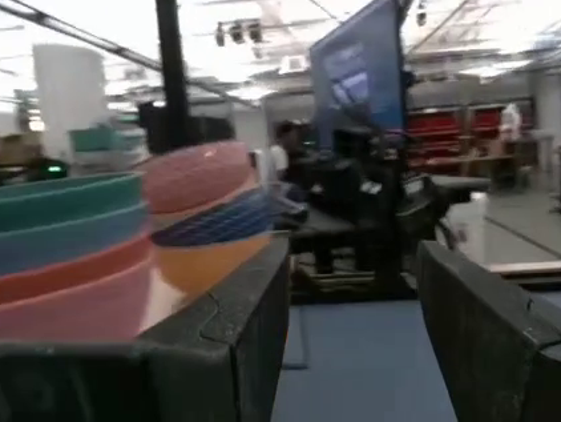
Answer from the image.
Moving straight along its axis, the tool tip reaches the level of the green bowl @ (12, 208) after 4 in.
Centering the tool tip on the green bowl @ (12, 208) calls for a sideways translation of 7 in left.
